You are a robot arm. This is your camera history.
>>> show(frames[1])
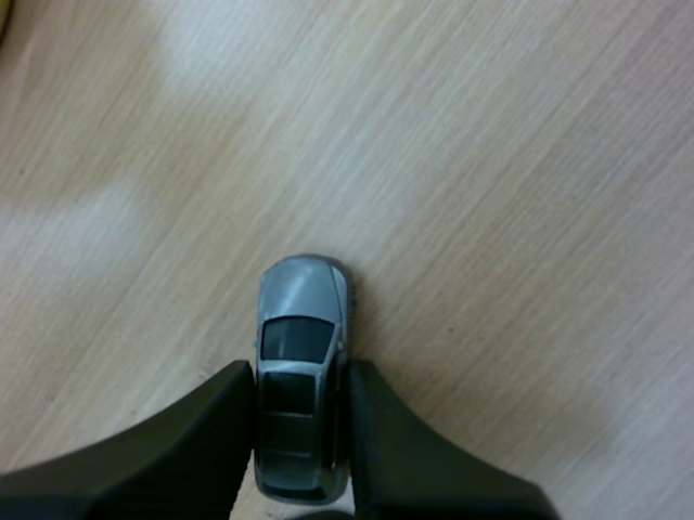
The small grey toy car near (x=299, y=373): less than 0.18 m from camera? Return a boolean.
True

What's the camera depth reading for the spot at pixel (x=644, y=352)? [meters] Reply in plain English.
I'd say 0.097 m.

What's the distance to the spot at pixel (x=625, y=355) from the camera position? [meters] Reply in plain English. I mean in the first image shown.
It's roughly 0.098 m from the lens.

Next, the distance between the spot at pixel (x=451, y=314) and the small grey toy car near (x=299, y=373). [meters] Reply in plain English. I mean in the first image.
Straight line: 0.042 m.

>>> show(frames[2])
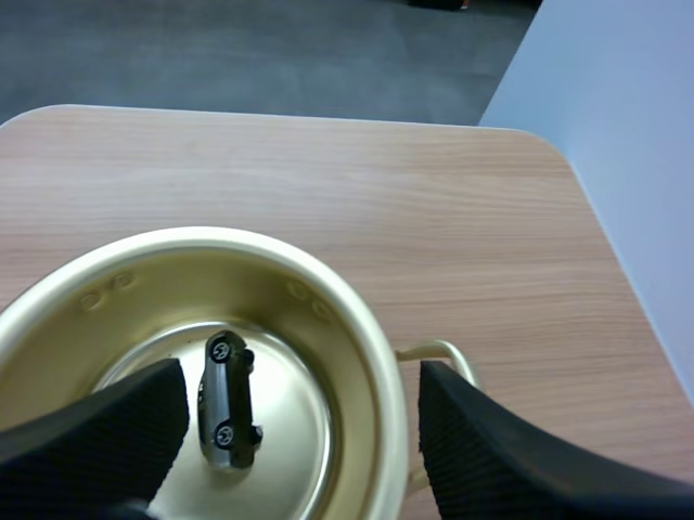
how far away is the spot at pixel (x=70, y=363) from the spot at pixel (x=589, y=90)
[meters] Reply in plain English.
Looks like 0.418 m.

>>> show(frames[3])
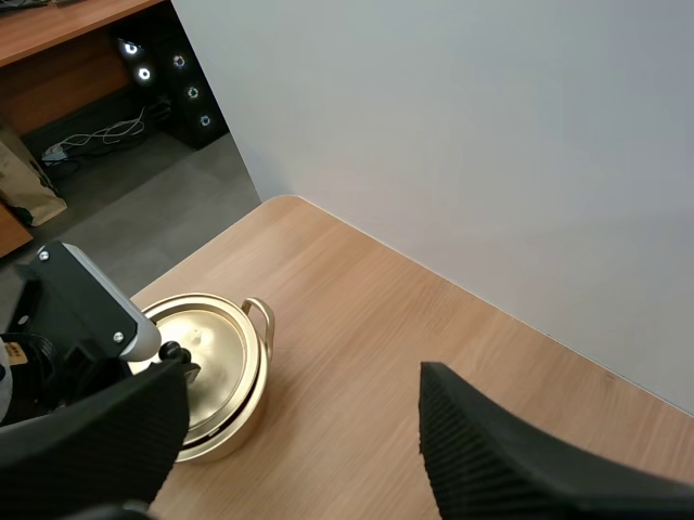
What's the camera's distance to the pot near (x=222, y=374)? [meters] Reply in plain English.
The camera is 0.428 m from the pot near (x=222, y=374).

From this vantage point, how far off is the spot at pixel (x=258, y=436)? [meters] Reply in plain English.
Its depth is about 0.454 m.

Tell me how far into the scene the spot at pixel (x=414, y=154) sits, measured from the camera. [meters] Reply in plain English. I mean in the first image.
That's 0.113 m.

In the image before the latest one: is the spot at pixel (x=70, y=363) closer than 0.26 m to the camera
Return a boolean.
True

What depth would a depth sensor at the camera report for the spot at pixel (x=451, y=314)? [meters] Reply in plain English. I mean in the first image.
Its depth is about 0.109 m.

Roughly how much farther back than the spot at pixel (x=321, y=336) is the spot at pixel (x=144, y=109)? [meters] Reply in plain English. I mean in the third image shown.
By about 2.091 m.

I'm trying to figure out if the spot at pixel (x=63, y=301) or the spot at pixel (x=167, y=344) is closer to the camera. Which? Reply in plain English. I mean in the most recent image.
The closer one is the spot at pixel (x=63, y=301).

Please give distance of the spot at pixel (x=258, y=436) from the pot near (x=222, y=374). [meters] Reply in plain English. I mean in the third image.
Approximately 0.085 m.

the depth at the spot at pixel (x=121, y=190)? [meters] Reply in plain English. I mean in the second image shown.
0.278 m.

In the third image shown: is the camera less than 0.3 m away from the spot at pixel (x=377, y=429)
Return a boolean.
False

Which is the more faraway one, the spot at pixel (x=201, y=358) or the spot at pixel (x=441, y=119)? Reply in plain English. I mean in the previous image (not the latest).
It's the spot at pixel (x=441, y=119).

